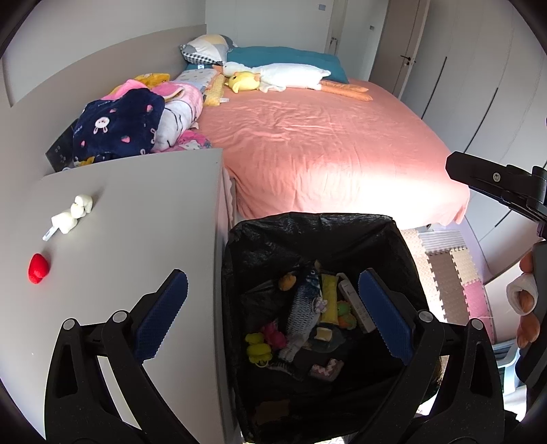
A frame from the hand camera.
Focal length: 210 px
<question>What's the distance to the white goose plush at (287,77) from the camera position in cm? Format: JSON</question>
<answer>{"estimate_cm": 117.8}</answer>
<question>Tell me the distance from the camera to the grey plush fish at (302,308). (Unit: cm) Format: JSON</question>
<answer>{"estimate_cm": 42.5}</answer>
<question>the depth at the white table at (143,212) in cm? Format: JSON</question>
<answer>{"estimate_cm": 24.2}</answer>
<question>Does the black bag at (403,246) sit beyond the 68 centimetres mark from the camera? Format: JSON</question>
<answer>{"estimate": false}</answer>
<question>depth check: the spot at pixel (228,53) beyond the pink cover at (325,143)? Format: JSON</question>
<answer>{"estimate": true}</answer>
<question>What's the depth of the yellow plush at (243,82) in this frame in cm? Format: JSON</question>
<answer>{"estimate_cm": 109.5}</answer>
